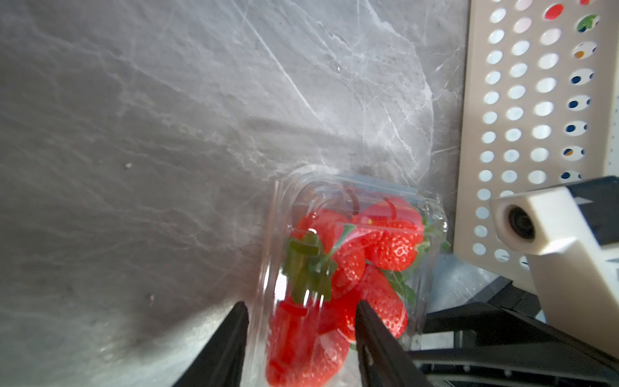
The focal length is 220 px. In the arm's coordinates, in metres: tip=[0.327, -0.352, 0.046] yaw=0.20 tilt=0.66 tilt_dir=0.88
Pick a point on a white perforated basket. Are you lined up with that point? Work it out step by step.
White perforated basket: at (542, 100)
Going straight down, the gripper lands at: (304, 313)
Offset right in the picture ≈ 0.181 m
Offset up in the picture ≈ 0.105 m
Picture right, in the arm's axes = (cos(yaw), sin(yaw)) = (cos(0.20), sin(0.20)) = (0.980, 0.199)
Picture up, in the arm's axes = (-sin(yaw), cos(yaw)) = (-0.199, 0.980)
Move = offset right × picture right + offset up × picture up = 0.181 × (0.980, 0.199) + 0.105 × (-0.199, 0.980) = (0.156, 0.139) m
New position = tip + move = (0.327, -0.352) + (0.156, 0.139) = (0.483, -0.213) m
Length of the move = √(0.156² + 0.139²) = 0.209 m
Lined up (within 0.02 m)? 0.209 ≥ 0.02, so no
